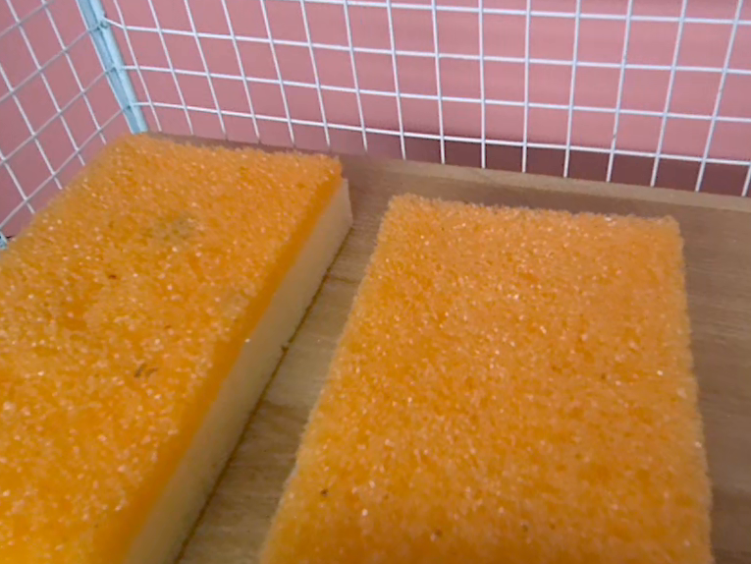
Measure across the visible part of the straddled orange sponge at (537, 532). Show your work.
True size ≈ 6.6 cm
Endpoints: (277, 510), (711, 548)
Apparent size = √((711 − 277)² + (548 − 510)²) = 436 px
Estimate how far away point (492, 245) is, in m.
0.149
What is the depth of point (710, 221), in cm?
18.4
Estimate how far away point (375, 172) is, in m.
0.208
